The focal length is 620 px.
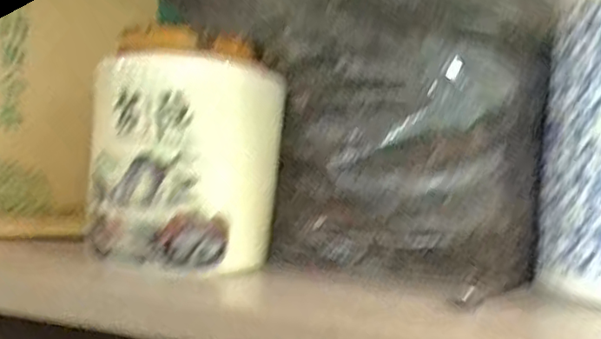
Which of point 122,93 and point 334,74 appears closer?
point 122,93

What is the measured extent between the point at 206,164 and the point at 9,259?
21.2 cm

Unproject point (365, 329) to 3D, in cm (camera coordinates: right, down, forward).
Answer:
(2.7, 6.6, 25.6)

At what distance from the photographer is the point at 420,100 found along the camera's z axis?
1.214ft

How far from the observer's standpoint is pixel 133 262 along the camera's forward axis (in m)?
0.316

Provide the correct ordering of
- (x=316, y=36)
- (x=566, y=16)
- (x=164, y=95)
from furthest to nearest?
(x=316, y=36) > (x=566, y=16) > (x=164, y=95)

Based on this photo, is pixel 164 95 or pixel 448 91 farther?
pixel 448 91

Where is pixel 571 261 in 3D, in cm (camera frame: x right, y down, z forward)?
(15.1, 5.1, 34.5)

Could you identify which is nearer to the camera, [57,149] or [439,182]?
[439,182]

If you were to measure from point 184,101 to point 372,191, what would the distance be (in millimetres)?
126

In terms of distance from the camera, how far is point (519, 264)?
391 mm

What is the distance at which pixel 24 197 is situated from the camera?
1.340 ft

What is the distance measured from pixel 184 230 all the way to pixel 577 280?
0.215 metres

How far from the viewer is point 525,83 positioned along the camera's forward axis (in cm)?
37.3

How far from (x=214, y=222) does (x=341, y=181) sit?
8.7cm

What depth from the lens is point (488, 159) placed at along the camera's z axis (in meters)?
0.374

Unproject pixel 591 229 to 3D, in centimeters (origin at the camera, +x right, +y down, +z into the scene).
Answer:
(15.8, 3.3, 33.6)

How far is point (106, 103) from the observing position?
12.95 inches

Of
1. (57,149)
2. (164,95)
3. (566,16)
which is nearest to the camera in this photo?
(164,95)

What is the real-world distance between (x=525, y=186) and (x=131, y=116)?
23.8 cm

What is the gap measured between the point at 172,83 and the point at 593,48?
22.8cm

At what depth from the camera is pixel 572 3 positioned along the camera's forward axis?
35.3cm

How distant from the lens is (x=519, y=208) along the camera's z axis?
38.3 cm
